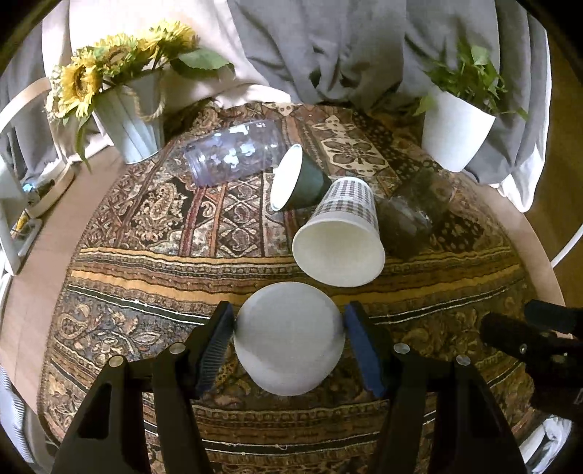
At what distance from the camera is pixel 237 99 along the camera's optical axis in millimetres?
424

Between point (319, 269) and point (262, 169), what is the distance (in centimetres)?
16.9

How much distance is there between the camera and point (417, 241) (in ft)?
0.61

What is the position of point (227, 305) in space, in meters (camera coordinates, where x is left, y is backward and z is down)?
(0.031, -0.110, 0.030)

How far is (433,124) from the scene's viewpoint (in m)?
0.30

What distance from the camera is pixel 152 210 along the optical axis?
0.25 m

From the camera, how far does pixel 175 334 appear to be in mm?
164

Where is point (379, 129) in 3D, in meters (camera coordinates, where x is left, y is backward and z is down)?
(-0.195, -0.404, -0.253)

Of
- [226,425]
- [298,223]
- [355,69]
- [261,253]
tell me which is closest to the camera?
[226,425]

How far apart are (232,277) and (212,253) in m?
0.04

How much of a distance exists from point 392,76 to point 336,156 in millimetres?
220

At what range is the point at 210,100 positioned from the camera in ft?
1.33

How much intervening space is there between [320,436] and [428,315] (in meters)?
0.14

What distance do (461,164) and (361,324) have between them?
1.435 ft

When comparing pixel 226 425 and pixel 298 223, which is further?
pixel 298 223

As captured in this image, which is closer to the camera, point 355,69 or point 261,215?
point 261,215

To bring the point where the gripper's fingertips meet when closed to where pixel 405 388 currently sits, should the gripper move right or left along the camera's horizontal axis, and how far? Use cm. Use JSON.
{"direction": "right", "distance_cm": 3.7}

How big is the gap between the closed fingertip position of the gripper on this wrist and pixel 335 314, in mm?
30

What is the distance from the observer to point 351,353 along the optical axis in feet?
0.52

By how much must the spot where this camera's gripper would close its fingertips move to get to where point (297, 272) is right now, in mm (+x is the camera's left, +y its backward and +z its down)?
(-8, -73, -12)

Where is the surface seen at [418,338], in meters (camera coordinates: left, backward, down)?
(-0.115, -0.162, 0.081)

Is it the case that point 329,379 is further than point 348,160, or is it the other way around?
point 348,160

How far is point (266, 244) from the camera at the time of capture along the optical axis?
8.76 inches

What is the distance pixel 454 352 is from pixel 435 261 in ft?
0.34

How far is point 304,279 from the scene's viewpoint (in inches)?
7.83

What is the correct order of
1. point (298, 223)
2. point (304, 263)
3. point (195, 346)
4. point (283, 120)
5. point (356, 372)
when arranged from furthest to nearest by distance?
point (283, 120) > point (298, 223) > point (304, 263) > point (356, 372) > point (195, 346)

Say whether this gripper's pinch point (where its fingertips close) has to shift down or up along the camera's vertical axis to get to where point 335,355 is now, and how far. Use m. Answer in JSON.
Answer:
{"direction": "down", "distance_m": 0.021}
